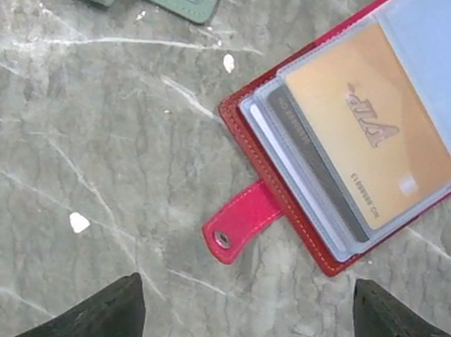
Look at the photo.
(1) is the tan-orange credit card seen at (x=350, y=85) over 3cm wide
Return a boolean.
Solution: True
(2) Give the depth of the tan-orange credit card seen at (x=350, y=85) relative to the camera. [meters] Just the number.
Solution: 0.257
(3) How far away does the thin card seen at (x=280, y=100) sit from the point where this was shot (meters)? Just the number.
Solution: 0.254
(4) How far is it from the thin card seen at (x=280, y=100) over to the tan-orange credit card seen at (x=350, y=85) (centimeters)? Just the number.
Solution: 3.5
